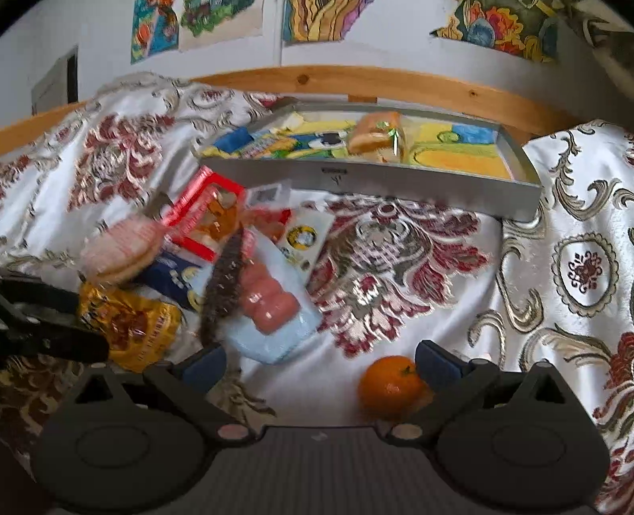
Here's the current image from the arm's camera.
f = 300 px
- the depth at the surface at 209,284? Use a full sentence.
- From the viewpoint of this photo, the surface at 209,284 is 18.4 centimeters away.
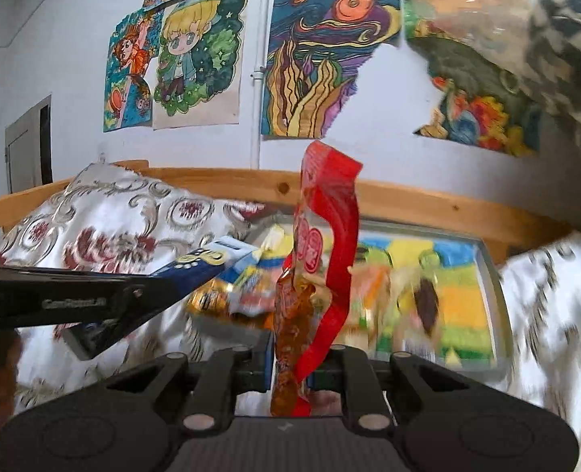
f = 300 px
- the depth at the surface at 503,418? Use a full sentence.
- From the viewpoint of this photo, the surface at 503,418 is 4.2 centimeters away.
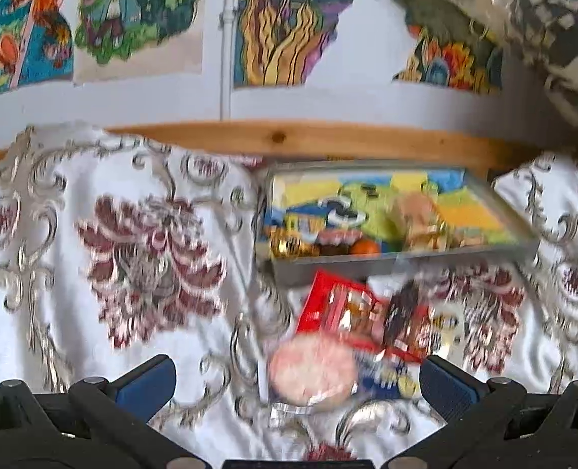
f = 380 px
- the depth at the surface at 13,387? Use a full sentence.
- From the viewpoint of this photo, the surface at 13,387 is 7.5 centimeters away.
